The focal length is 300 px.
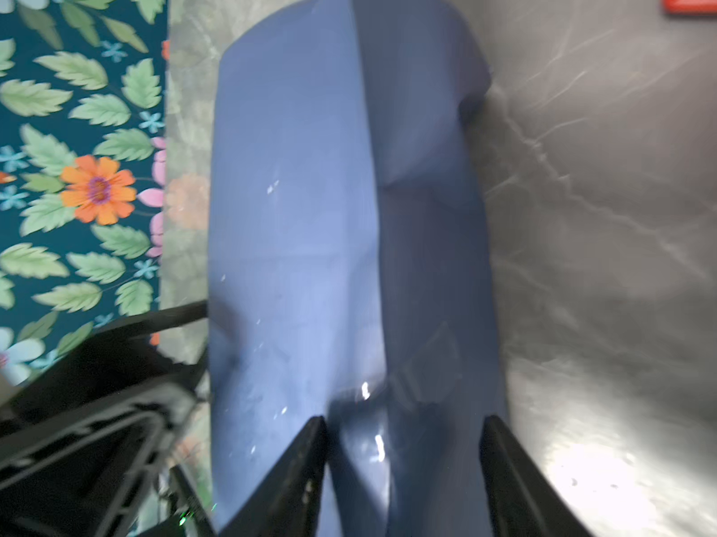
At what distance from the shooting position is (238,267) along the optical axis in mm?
140

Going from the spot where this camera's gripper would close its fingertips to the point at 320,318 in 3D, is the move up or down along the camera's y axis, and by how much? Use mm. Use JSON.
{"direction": "up", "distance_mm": 33}

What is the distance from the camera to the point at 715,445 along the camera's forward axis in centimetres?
8.0

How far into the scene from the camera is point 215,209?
6.04 inches

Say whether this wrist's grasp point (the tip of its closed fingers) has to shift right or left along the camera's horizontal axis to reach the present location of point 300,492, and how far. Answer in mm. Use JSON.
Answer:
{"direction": "left", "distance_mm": 26}

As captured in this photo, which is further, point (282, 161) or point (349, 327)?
point (282, 161)

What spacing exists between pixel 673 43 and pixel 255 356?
0.186 m

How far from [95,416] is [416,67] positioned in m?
0.163

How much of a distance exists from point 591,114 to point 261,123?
0.418 ft

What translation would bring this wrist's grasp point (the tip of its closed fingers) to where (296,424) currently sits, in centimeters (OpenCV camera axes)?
(-3.4, 0.3, 1.6)

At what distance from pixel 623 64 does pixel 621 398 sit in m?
0.115

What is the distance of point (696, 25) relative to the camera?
7.9 cm

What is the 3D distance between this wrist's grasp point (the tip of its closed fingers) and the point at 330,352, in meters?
0.032

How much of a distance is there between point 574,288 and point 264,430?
135 millimetres

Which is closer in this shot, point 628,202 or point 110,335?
point 628,202

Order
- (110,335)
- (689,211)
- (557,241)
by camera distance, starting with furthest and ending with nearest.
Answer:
(110,335) → (557,241) → (689,211)

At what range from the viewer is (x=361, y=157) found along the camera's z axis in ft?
0.284

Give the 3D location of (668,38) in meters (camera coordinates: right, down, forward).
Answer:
(0.105, -0.073, 0.084)

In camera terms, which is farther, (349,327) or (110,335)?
(110,335)

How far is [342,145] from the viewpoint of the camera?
9.1 cm

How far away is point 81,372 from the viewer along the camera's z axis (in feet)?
0.605

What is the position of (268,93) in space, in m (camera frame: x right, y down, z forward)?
(-0.033, -0.062, 0.117)

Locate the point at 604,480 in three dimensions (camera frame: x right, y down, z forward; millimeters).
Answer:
(93, 76, 102)

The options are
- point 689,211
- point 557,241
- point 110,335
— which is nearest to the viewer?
point 689,211

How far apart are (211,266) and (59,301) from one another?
586mm

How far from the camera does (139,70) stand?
1.916 feet

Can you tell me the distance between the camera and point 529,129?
0.390 ft
